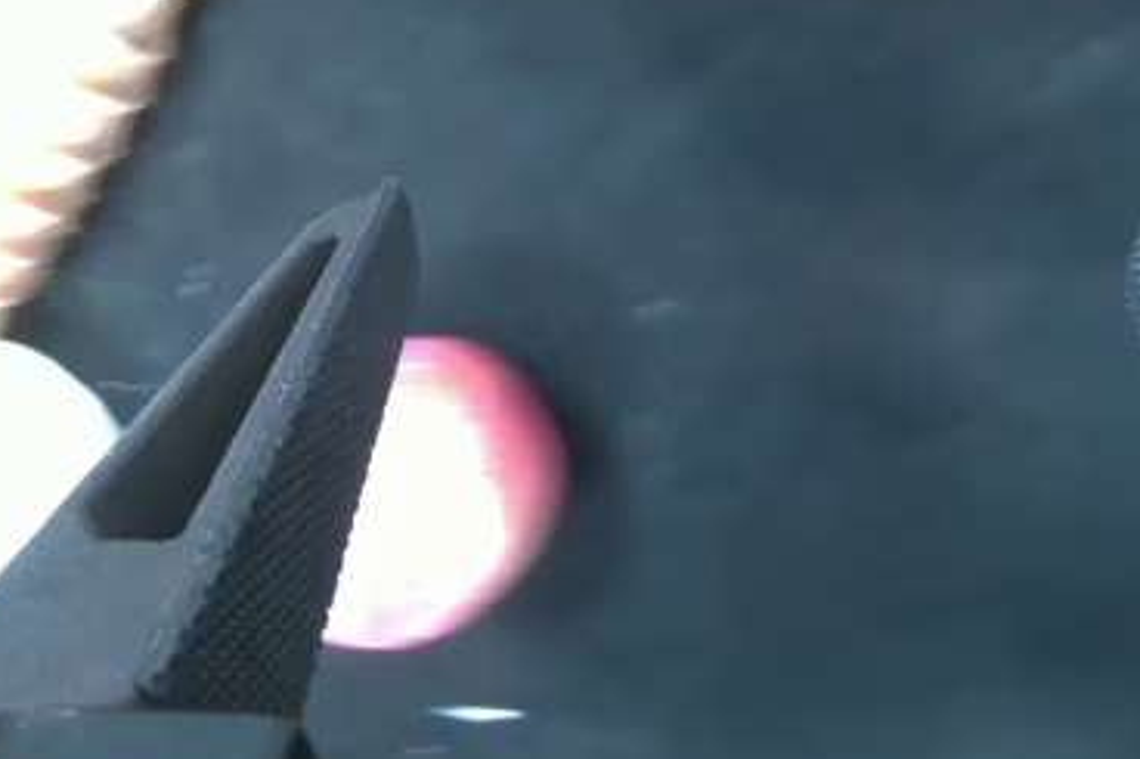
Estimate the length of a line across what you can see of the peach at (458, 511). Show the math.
True size ≈ 7.1 cm
Edges: (421, 647), (502, 358)
Size in pixels = √((502 − 421)² + (647 − 358)²) = 300 px
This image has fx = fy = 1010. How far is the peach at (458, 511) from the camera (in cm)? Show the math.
Depth = focal length × true size / size in pixels = 1010 × 7.1 / 300 = 23.9 cm
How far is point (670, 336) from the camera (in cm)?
26.6
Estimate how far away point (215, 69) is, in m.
0.27
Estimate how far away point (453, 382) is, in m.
0.24
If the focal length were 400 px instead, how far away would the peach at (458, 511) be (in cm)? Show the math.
Depth = focal length × true size / size in pixels = 400 × 7.1 / 300 = 9.5 cm
